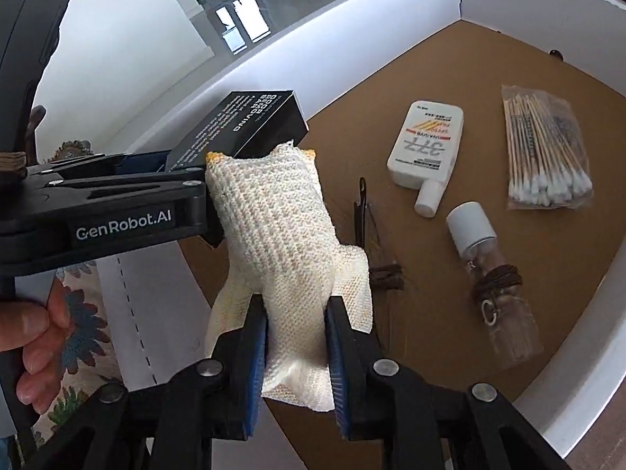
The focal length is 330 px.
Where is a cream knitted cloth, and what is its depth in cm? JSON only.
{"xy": [286, 254], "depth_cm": 11.4}
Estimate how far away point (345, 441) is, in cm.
16.4
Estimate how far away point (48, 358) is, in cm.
11.6
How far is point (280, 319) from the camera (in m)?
0.106
